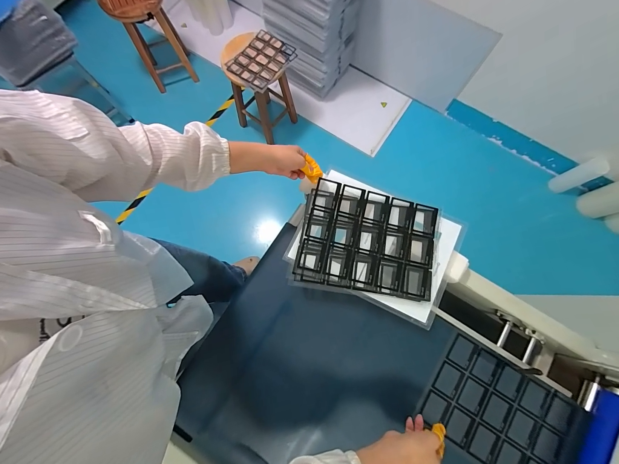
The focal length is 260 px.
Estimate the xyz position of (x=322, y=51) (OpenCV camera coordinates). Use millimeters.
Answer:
(72, -970, 1413)

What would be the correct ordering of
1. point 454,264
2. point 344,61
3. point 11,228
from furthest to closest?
point 344,61
point 454,264
point 11,228

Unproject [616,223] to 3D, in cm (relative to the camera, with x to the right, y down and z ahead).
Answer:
(168.3, -4.9, 144.9)

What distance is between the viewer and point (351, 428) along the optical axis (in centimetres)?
53.5

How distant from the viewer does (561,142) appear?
152.8 cm

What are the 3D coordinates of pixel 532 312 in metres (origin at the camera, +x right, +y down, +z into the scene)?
(0.486, 0.174, 0.574)

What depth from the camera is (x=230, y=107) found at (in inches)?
67.77

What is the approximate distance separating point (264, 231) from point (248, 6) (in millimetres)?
1857

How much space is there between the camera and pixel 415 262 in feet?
1.80

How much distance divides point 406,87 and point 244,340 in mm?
1841

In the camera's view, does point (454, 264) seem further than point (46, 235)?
Yes

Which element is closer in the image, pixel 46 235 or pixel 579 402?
pixel 46 235

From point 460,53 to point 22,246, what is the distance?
1.87 m

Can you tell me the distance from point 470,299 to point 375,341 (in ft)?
0.82

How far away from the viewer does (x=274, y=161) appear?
0.48 meters

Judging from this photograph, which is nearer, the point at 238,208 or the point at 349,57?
the point at 238,208

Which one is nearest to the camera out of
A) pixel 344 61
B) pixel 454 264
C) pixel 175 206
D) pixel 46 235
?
pixel 46 235

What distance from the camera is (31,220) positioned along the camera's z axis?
0.21m

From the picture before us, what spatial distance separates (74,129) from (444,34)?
178.1 cm

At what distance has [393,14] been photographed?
4.774ft

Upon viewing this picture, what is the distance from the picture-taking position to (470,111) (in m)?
1.63

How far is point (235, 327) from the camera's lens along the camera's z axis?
0.59 metres

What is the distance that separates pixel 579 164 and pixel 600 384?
4.540 ft
